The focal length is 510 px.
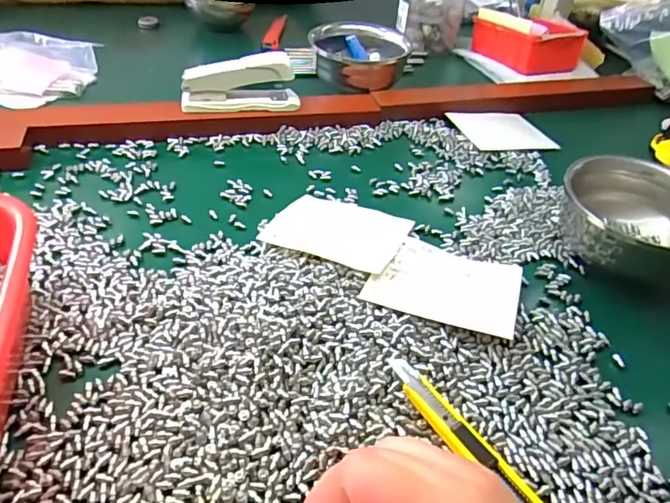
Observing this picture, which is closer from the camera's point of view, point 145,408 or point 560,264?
point 145,408

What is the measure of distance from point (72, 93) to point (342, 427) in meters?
0.519

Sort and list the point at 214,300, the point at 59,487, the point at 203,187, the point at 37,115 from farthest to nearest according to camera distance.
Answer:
the point at 37,115, the point at 203,187, the point at 214,300, the point at 59,487

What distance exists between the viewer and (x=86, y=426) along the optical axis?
29.2 cm

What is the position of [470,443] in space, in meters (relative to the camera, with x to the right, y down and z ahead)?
(0.077, 0.109, 0.287)

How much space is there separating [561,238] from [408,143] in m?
0.202

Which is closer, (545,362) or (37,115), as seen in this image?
(545,362)

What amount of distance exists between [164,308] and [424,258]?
0.206 meters

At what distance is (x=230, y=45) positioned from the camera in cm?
81.3

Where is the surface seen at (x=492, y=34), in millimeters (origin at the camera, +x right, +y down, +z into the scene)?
(227, -312, 727)

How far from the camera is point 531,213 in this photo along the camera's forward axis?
18.82 inches

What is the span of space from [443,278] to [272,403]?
169mm

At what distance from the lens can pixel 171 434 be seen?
0.291 m

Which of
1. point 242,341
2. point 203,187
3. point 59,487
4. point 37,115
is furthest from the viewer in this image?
point 37,115

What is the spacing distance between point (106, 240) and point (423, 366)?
27.3 cm

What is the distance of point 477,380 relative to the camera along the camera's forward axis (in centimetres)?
33.6

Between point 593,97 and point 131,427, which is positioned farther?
point 593,97

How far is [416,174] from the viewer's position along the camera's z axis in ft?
1.705

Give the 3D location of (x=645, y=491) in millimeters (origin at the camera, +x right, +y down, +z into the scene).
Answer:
(177, 137, 287)

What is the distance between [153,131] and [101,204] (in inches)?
5.03

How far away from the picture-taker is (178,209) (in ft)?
1.484

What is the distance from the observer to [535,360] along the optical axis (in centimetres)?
35.3

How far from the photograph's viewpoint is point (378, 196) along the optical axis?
49.0cm
